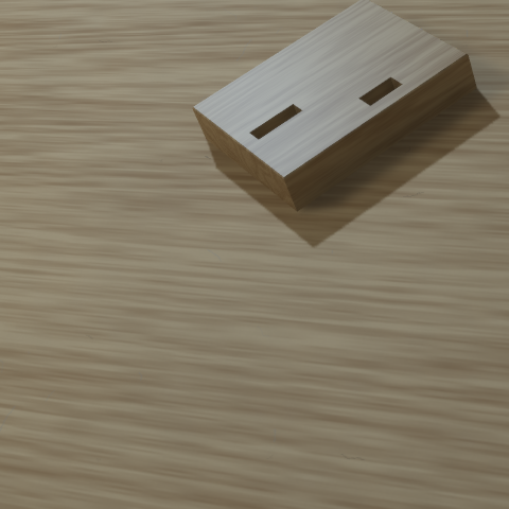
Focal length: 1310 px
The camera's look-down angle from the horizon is 40 deg.
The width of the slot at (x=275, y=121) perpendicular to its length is 0.7 cm.
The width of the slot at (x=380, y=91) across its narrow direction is 0.8 cm.
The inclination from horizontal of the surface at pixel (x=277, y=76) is 0 deg.
